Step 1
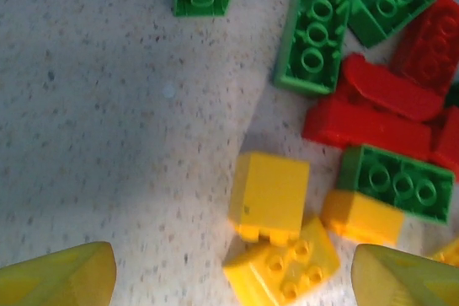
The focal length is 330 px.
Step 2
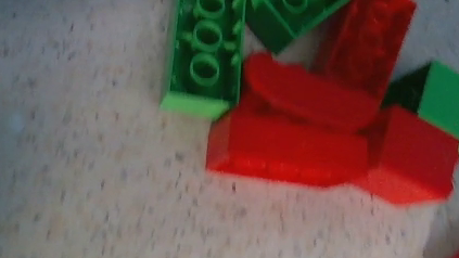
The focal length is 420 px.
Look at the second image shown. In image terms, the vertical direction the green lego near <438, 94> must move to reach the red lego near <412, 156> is down.
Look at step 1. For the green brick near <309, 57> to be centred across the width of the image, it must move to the left.
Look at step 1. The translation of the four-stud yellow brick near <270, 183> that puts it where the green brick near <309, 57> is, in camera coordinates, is 2.6 cm right, 6.9 cm up and 2.8 cm forward.
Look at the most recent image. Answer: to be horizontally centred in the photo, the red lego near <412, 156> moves left.
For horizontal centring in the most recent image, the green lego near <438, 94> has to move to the left.
